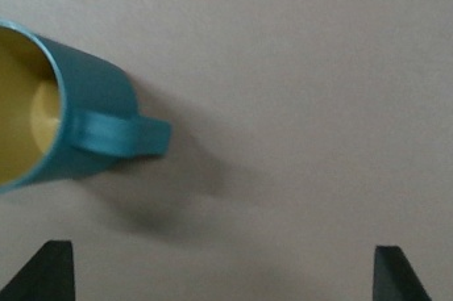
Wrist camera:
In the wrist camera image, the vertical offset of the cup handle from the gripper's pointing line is 3.0 centimeters up.
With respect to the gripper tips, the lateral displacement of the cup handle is 5.9 centimeters to the left.
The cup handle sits 23.9 centimeters from the camera.
